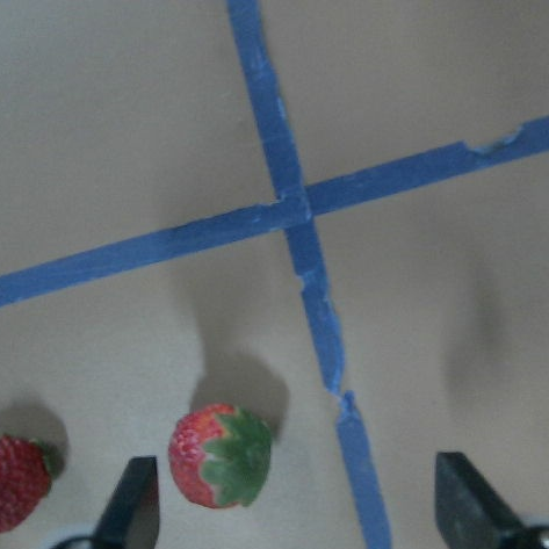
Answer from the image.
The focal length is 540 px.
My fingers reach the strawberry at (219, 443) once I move 2.2 centimeters to the left, 0.9 centimeters up and 0.1 centimeters forward.
